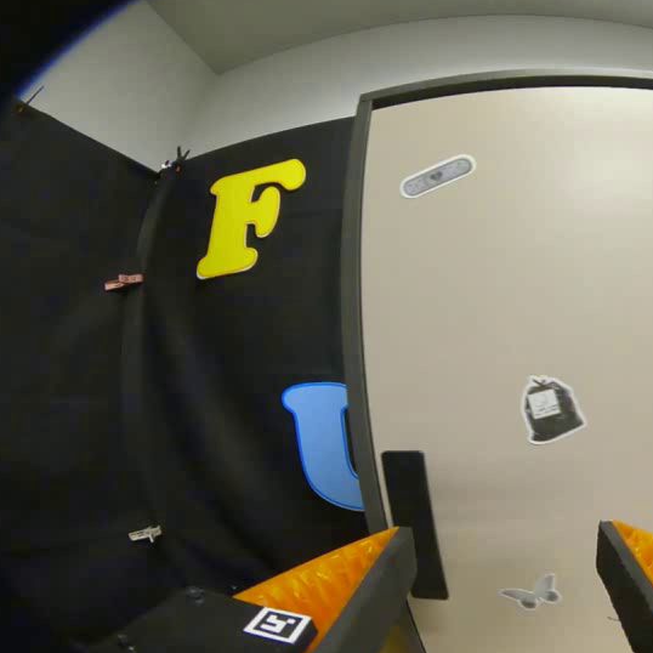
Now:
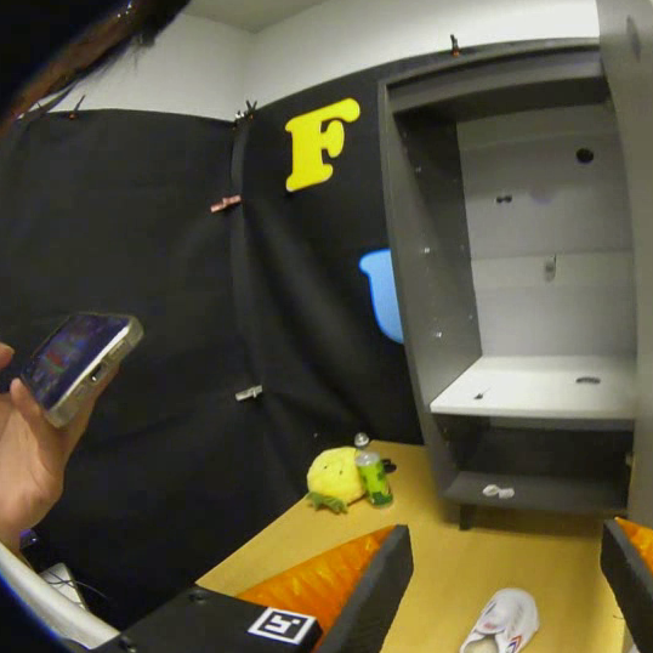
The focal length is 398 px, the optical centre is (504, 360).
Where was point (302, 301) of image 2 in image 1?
[203, 431]
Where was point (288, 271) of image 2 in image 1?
[187, 387]
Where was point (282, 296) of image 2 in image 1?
[179, 420]
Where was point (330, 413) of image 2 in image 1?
[245, 574]
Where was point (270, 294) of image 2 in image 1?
[165, 413]
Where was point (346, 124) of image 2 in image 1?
[285, 192]
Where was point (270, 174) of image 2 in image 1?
[182, 250]
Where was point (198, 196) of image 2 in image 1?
[94, 264]
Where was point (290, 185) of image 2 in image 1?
[202, 270]
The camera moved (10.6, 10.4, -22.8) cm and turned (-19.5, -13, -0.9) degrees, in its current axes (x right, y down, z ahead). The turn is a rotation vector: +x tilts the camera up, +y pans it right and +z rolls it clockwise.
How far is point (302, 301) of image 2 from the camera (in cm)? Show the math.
In image 1: (203, 431)
Lens distortion: too large to triangulate
Estimated depth ≈ 100.4 cm
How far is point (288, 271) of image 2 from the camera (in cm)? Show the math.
In image 1: (187, 387)
Lens distortion: too large to triangulate
Estimated depth ≈ 98.7 cm
